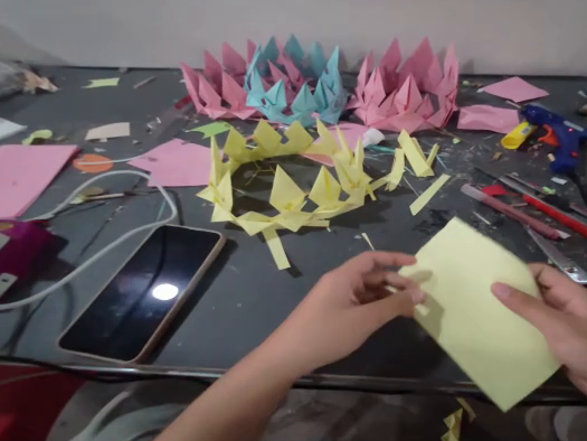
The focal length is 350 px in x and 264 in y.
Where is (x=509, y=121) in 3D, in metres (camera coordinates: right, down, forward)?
(0.306, -0.189, 0.442)

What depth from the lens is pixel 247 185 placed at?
1.454 ft

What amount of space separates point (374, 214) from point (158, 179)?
262 mm

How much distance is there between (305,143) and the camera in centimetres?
43.7

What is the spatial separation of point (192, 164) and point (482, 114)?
40.4 cm

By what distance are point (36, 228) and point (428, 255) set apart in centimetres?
38.1

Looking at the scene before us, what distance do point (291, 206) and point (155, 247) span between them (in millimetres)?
143

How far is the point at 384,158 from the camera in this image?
43.2 centimetres

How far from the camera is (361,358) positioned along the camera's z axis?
0.281 meters

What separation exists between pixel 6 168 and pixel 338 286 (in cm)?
48.7

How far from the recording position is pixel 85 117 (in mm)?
589

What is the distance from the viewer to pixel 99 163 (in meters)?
0.506

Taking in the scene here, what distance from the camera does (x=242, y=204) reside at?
1.402 ft

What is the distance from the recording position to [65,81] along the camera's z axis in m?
0.667

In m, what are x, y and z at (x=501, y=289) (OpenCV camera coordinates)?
(0.143, 0.064, 0.221)

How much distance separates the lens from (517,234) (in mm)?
320

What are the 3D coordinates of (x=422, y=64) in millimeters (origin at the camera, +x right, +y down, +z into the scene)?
(190, -310, 487)
